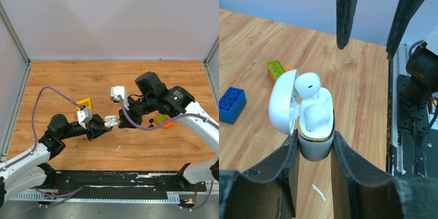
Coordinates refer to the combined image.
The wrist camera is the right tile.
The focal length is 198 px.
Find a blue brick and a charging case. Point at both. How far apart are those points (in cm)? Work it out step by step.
Blue brick: pixel (230, 105), depth ≈ 38.7 cm
Charging case: pixel (315, 145), depth ≈ 11.1 cm
Gap in the image plane ≈ 17.5 cm
Depth gap = 38.7 − 11.1 = 27.6 cm
Distance = √(gap in the image plane² + depth gap²) = √(17.5² + 27.6²) = 32.7 cm
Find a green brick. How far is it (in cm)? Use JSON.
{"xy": [277, 69], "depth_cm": 47.9}
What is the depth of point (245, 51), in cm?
57.1
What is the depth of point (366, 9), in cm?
65.6
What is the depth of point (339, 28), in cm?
12.3
